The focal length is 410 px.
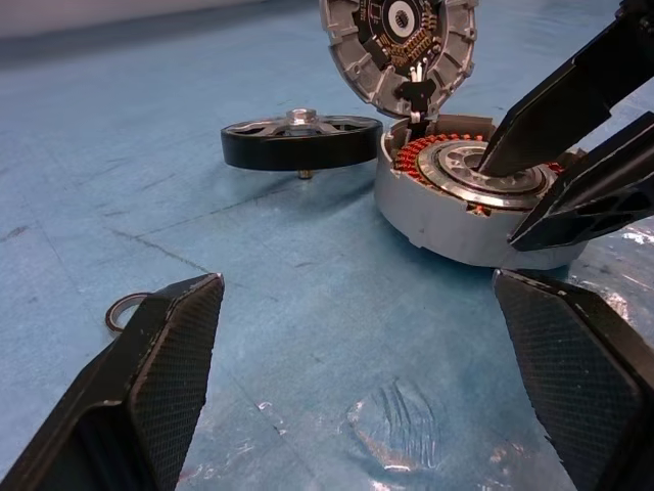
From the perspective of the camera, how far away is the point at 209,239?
18.9cm

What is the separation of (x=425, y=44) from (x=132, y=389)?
0.668 feet

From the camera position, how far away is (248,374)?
135 millimetres

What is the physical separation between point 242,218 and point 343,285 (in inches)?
2.66

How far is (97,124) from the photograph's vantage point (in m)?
0.290

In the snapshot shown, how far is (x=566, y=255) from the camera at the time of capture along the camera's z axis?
0.514 feet

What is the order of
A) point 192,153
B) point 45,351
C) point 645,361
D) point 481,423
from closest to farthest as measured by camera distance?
point 645,361 → point 481,423 → point 45,351 → point 192,153

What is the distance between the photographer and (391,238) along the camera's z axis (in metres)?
0.186

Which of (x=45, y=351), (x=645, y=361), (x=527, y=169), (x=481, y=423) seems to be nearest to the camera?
(x=645, y=361)

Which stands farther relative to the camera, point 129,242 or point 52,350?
point 129,242

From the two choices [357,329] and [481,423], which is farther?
[357,329]

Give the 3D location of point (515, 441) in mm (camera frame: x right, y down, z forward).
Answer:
(55, 57, 117)

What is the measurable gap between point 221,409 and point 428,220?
101 mm

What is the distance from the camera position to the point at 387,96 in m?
0.198

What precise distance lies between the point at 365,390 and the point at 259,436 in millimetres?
36

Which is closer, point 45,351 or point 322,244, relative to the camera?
point 45,351

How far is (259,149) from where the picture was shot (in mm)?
184

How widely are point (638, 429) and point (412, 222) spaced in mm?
114

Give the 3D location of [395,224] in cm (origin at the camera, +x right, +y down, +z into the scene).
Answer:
(2.9, -0.9, 17.3)

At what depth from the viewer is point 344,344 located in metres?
0.143

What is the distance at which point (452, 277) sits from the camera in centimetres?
16.7

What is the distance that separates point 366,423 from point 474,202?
89 millimetres

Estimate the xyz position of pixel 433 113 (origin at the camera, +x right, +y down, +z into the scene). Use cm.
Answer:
(5.4, -6.8, 20.5)
